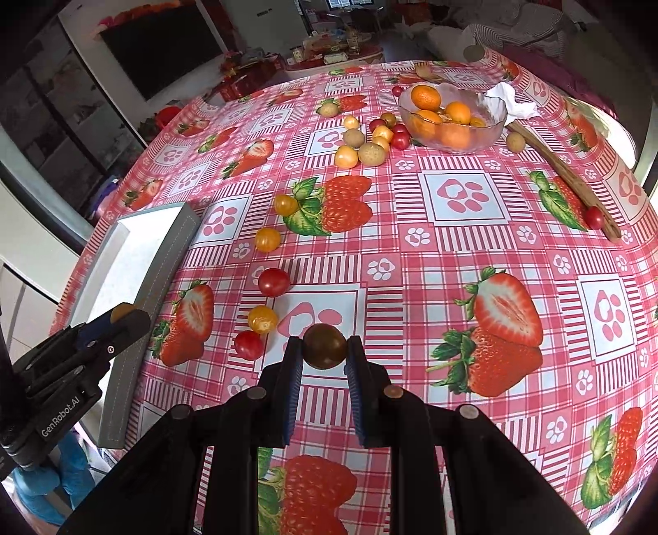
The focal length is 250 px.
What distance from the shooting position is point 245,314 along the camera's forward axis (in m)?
0.195

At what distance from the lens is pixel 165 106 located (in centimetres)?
172.9

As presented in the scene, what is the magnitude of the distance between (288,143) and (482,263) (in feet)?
0.936

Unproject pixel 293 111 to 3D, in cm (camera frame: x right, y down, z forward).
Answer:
(-5.1, -30.0, 37.2)

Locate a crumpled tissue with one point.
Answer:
[512,103]

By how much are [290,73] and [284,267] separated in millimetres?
1866

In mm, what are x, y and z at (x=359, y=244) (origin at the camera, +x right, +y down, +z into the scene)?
(29, -29, 195)

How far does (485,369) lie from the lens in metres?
0.125

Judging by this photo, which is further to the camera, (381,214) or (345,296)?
(381,214)

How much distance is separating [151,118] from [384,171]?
2.565 metres

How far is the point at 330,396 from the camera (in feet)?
0.482

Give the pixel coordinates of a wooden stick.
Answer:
(567, 181)

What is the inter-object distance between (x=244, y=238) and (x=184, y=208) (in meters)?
0.089

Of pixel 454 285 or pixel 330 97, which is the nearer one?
pixel 454 285

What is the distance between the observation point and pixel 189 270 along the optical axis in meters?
0.239

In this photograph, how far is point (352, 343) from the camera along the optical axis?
0.106 metres

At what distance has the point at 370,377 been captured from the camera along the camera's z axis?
8.2cm

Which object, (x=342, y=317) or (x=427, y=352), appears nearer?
(x=427, y=352)

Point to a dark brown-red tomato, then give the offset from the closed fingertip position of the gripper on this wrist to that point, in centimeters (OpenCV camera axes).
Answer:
[324, 345], offset (0.0, -0.8, -2.0)

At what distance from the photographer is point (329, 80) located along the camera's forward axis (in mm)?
426
